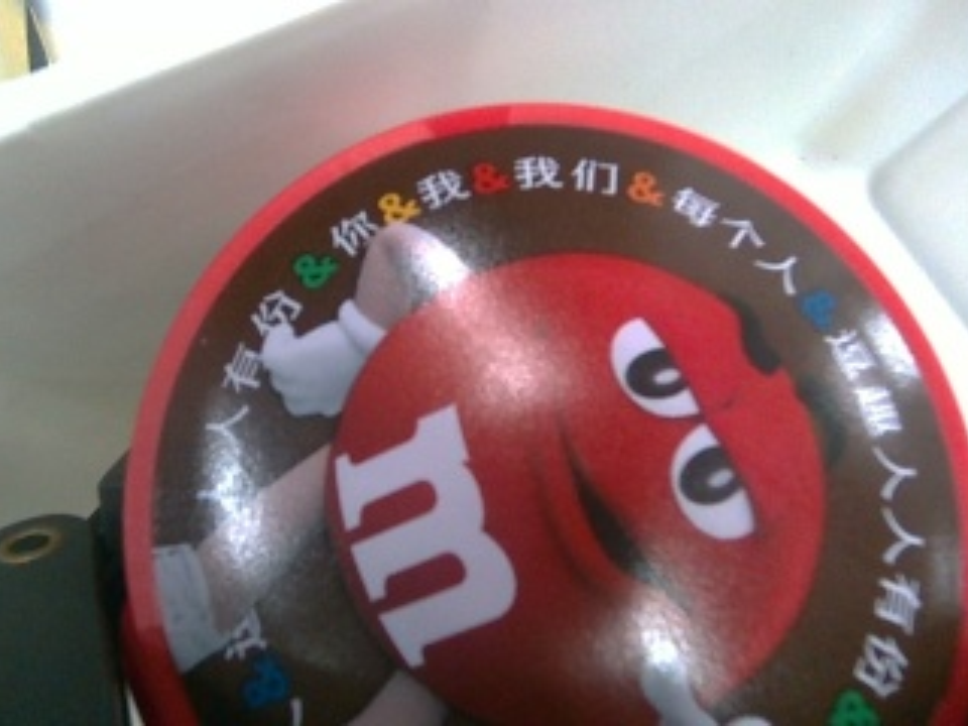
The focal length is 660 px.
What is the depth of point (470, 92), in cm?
7.0
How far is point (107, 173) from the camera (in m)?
0.06
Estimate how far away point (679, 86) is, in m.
0.09
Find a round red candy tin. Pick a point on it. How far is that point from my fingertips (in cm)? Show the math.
Where the fingertips would meet: at (489, 400), depth ≈ 11.2 cm
Round red candy tin: at (552, 479), depth ≈ 4.5 cm
Ahead = object depth − fingertip depth = 4.5 − 11.2 = -6.7 cm
Right of the fingertips ≈ -0.1 cm
Down from the fingertips ≈ 0.2 cm
Distance = √(ahead² + right² + down²) = √((-6.7)² + (-0.1)² + 0.2²) = 6.7 cm
